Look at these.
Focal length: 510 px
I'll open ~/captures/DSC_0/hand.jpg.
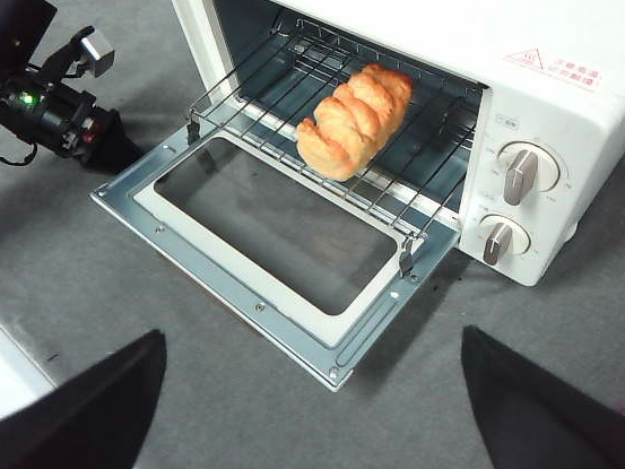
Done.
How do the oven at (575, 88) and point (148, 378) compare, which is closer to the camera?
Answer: Point (148, 378).
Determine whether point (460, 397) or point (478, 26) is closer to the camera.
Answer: Point (478, 26).
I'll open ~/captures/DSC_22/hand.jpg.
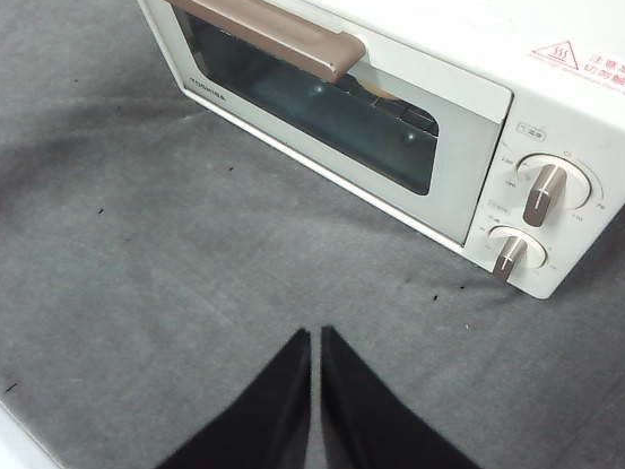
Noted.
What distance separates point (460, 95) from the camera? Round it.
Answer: ~25 cm.
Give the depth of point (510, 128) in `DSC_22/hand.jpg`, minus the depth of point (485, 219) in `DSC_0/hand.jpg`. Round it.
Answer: -12 cm.
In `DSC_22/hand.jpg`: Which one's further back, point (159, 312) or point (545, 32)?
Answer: Point (159, 312).
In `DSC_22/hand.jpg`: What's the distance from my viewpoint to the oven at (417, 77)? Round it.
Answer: ~26 cm.
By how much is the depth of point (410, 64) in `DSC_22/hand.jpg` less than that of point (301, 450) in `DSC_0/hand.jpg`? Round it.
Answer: 12 cm.
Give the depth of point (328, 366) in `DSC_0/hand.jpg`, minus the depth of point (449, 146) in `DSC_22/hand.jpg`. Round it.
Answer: 7 cm.
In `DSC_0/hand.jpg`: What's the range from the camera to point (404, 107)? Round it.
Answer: ~40 cm.
